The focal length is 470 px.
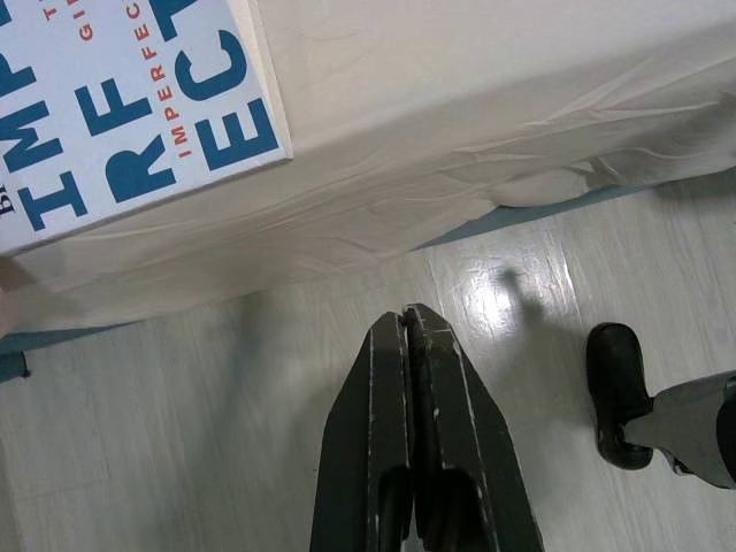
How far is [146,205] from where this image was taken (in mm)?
252

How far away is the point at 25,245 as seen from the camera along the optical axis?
27.0 cm

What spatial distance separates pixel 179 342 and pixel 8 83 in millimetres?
509

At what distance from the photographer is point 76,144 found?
0.810ft

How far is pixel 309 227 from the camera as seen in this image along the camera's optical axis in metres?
0.324

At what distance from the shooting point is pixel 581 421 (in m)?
0.641

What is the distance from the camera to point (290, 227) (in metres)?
0.314

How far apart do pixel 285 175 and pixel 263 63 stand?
0.057m

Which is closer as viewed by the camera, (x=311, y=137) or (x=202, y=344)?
(x=311, y=137)

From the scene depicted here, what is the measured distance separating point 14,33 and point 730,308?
31.89 inches

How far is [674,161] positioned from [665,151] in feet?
0.102

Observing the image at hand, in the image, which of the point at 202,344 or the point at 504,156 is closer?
the point at 504,156

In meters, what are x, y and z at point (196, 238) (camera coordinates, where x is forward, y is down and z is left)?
(0.292, -0.021, 0.111)

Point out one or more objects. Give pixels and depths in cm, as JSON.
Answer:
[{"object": "pale wood-look floor", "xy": [173, 413], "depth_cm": 70.0}]

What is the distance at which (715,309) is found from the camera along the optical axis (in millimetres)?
633

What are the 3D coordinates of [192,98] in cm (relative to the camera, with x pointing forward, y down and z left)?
(23.0, -8.7, 8.9)

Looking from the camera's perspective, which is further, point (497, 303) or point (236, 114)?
point (497, 303)

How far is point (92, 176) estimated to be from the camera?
0.250 meters
